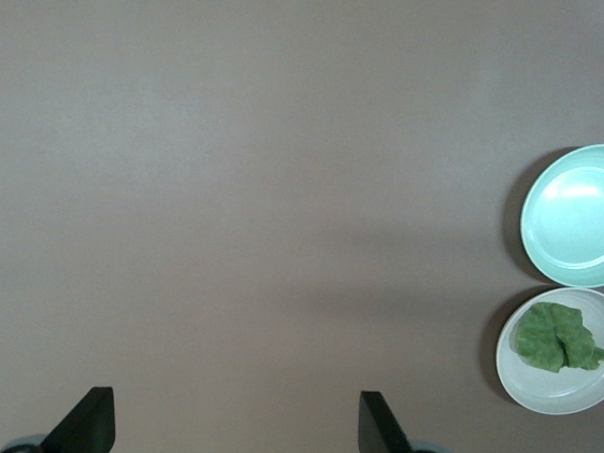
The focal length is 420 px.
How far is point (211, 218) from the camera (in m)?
0.60
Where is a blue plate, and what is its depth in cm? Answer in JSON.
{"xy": [562, 220], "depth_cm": 58.6}
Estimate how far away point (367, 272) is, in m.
0.61
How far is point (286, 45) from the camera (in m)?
0.56
